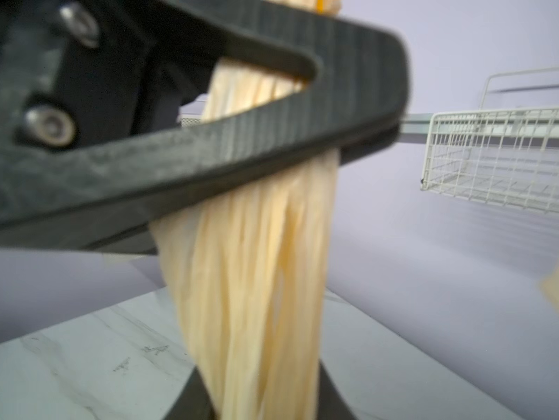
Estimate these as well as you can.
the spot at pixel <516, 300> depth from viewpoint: 15 inches
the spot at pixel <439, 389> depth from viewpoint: 16 inches
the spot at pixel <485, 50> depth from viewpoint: 14 inches
